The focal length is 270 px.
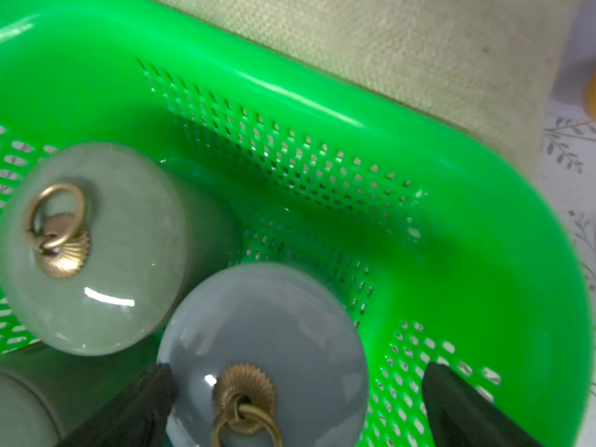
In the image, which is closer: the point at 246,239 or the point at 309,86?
the point at 309,86

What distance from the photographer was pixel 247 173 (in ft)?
0.585

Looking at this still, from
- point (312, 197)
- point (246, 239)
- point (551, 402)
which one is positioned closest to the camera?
point (551, 402)

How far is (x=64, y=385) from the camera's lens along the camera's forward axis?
0.397ft

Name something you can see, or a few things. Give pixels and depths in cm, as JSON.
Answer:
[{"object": "blue-grey tea canister", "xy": [268, 325], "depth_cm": 9.4}]

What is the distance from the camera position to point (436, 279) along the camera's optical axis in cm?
14.2

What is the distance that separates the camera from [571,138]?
187 mm

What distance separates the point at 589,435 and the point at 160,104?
0.319 meters

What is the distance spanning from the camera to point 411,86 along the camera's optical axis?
99 millimetres

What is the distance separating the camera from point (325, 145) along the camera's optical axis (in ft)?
0.377

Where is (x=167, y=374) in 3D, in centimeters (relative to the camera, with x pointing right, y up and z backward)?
(-4.5, -4.8, -9.2)

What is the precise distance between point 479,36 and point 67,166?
0.515 ft

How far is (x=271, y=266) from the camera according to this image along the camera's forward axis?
10.4 centimetres

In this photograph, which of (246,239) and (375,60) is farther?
(246,239)

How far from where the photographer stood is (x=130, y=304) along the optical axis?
0.106 m

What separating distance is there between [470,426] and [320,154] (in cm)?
9.9

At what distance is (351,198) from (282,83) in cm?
6.5

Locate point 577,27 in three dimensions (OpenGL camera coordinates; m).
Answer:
(0.140, 0.091, -0.137)
